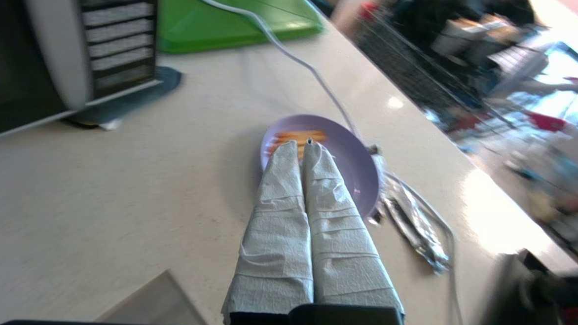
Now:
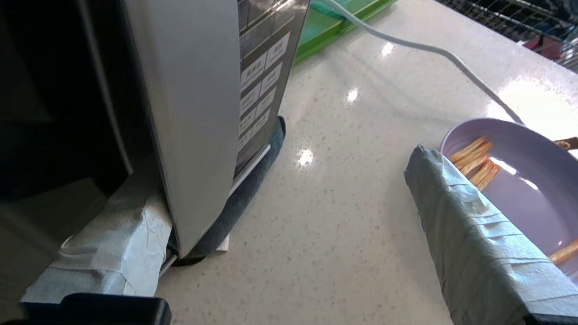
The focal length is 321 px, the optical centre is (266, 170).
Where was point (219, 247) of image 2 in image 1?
[103, 124]
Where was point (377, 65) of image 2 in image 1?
[276, 69]
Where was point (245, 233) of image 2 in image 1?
[127, 127]
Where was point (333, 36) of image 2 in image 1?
[249, 41]
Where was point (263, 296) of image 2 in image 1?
[119, 158]
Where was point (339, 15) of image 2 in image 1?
[257, 28]
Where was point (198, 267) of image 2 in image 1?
[88, 131]
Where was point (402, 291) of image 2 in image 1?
[208, 188]
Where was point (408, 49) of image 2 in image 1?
[307, 67]
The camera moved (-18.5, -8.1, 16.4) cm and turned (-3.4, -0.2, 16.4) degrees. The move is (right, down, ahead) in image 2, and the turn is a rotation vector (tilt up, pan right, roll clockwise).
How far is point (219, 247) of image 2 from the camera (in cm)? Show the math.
Match in image 1: (103, 124)
Lens distortion: small
Corrected for the turn = (103, 124) rotated by (3.4, 0.2, -16.4) degrees = (94, 153)
Parallax in x = 94 - 219 = -125 px
Pixels from centre = 94 - 266 = -172 px
Depth = (focal length * move right - pixels from centre * move ahead) / parallax = (321 * (-18.5) - (-172) * 16.4) / (-125) = (-5938.5 - (-2820.8)) / (-125) = -3117.7 / (-125) = 24.9 cm
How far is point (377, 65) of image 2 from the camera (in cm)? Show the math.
Match in image 1: (276, 69)
Lens distortion: small
Corrected for the turn = (276, 69) rotated by (3.4, 0.2, -16.4) degrees = (245, 49)
Parallax in x = 245 - 377 = -132 px
Pixels from centre = 245 - 266 = -21 px
Depth = (focal length * move right - pixels from centre * move ahead) / parallax = (321 * (-18.5) - (-21) * 16.4) / (-132) = (-5938.5 - (-344.4)) / (-132) = -5594.1 / (-132) = 42.4 cm
